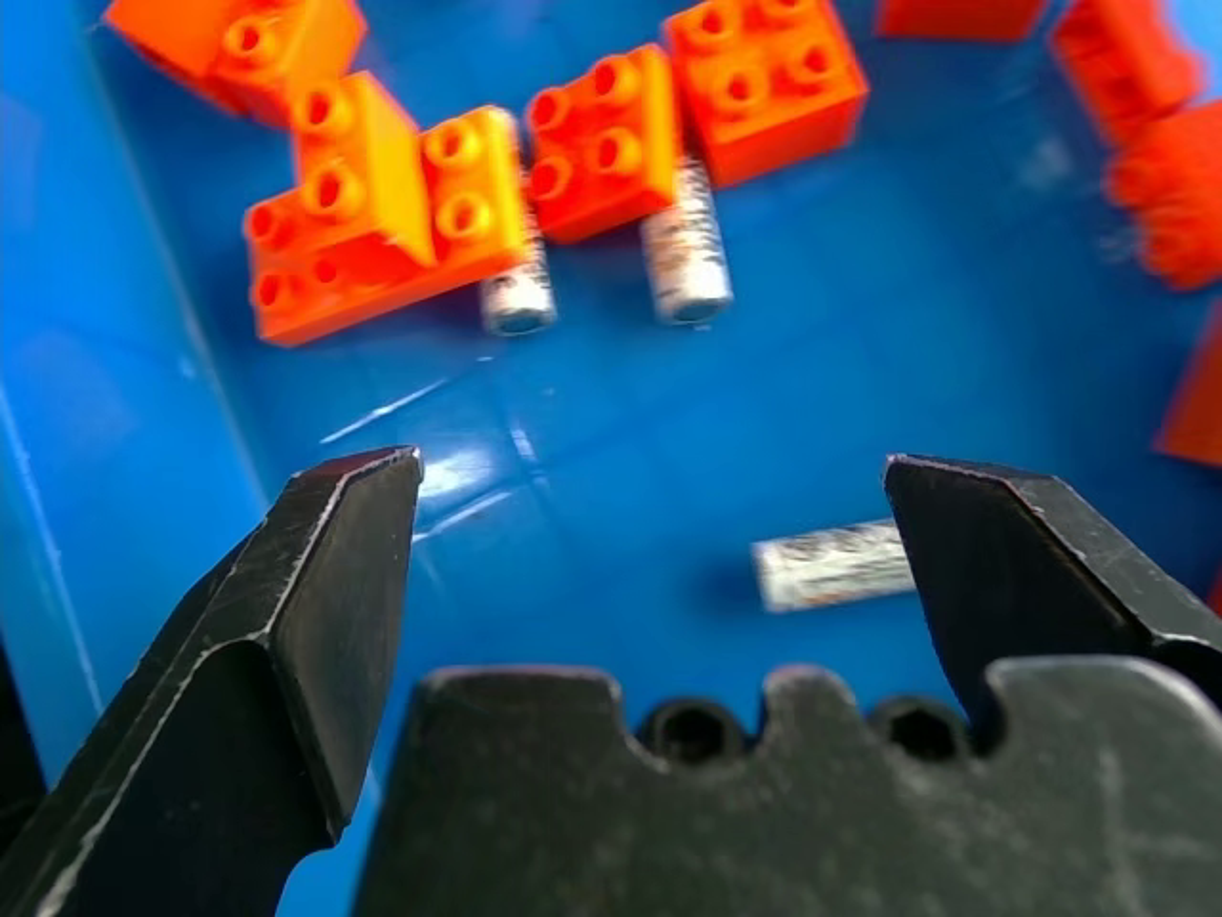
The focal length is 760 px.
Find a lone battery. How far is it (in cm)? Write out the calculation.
Pixel: (833, 566)
Endpoints: (826, 530), (839, 602)
Size in pixels = √((839 − 826)² + (602 − 530)²) = 73 px
Physical size ≈ 1.3 cm
Distance = focal length × physical size / size in pixels = 760 × 1.3 / 73 = 13.5 cm
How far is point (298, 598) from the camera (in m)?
0.063
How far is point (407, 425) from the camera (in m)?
0.161
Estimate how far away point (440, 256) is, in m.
0.144
